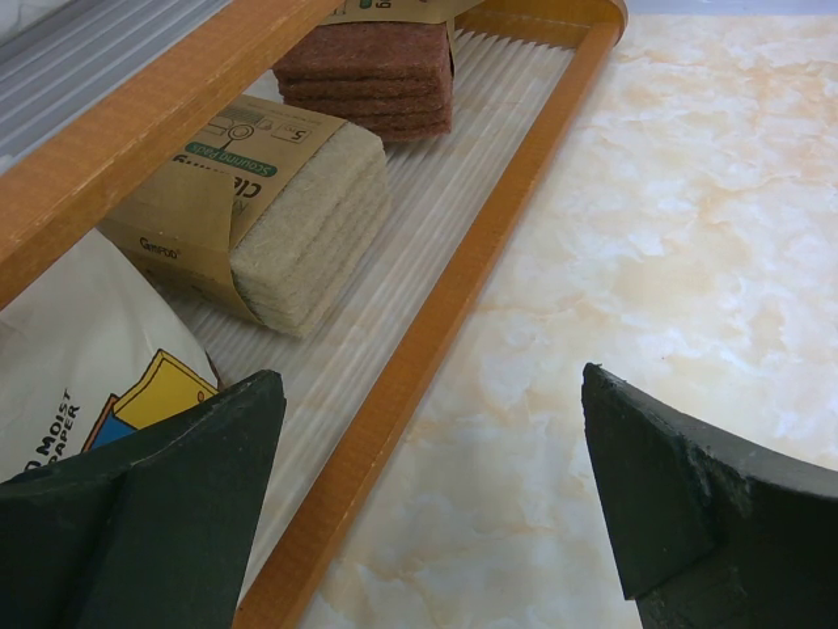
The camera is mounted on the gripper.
<question>How far does the cardboard at column 178, row 228 sit to either side of the jaws? (in centimeters)</question>
<answer>Left 10.5 cm</answer>
<question>how far do the fingers have to go forward to get to the cardboard at column 178, row 228
(in centimeters)</question>
<answer>8.1 cm</answer>
